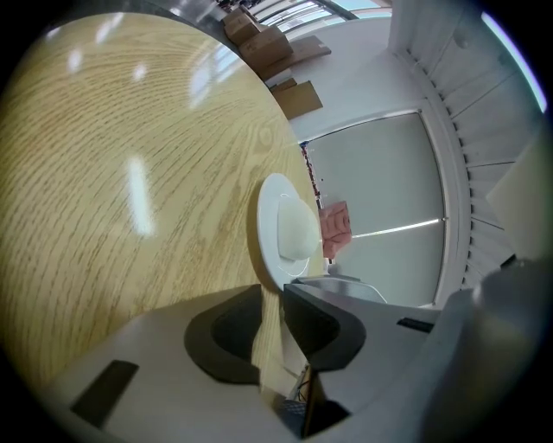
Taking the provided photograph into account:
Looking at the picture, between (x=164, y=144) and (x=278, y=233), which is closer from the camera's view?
(x=164, y=144)

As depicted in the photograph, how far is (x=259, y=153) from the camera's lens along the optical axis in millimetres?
151

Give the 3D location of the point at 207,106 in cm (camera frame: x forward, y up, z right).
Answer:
(8.6, 10.2, -5.8)

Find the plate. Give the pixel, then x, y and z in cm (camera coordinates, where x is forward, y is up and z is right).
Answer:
(266, 217), at (13.0, 0.4, -0.7)

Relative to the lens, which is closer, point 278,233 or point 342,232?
point 278,233

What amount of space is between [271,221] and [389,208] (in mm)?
2285

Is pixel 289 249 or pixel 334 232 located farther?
pixel 334 232

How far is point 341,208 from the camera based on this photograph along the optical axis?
1.764 meters

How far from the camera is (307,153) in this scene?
188.5cm

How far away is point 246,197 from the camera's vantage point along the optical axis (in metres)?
0.118

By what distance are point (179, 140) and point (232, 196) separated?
5.6 cm

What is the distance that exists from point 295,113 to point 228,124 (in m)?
2.232

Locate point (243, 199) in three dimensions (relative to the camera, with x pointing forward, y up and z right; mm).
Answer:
(113, 20, -27)

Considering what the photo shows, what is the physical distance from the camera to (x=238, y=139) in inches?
4.71

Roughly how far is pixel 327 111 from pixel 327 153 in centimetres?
64.5

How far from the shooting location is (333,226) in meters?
1.823

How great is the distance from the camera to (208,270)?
0.073 meters

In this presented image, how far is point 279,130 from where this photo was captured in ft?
0.775
